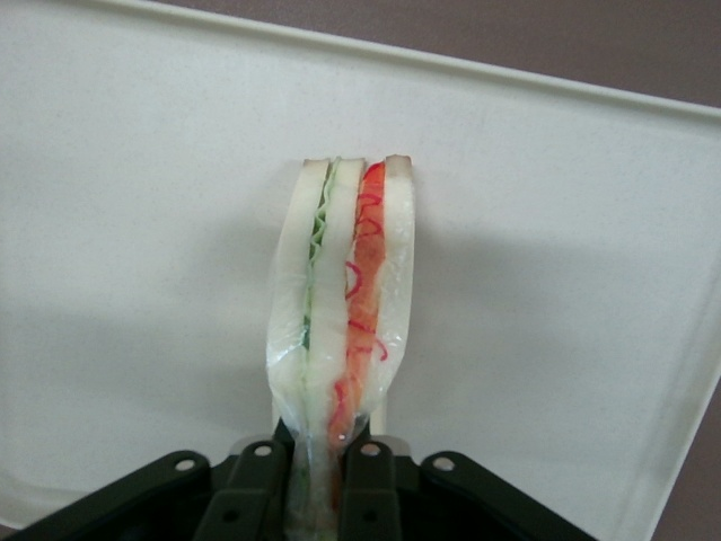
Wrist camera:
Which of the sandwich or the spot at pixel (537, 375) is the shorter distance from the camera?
sandwich
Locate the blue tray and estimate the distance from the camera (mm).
blue tray not visible
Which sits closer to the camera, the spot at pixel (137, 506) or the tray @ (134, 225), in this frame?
spot at pixel (137, 506)
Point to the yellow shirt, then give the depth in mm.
not visible
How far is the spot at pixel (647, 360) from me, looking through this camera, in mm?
228
